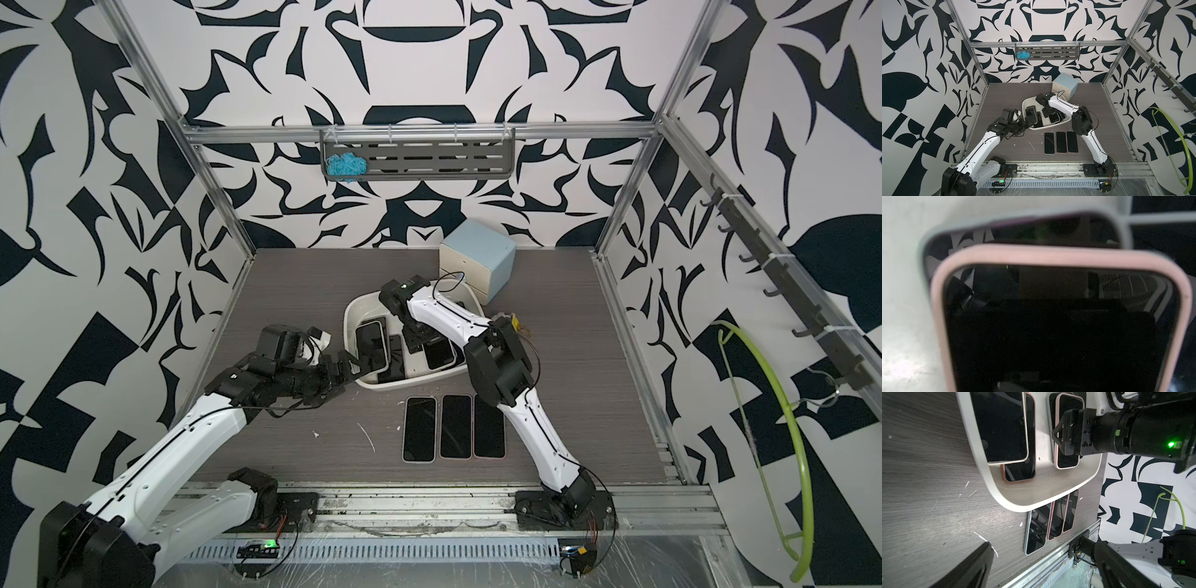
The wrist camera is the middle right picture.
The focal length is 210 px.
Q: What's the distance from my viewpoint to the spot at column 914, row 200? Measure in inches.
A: 3.1in
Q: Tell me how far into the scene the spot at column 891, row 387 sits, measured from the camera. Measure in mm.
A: 97mm
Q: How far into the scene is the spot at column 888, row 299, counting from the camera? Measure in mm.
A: 86mm
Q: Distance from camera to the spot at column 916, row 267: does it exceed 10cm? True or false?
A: False
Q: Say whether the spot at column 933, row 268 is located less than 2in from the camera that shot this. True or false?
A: False
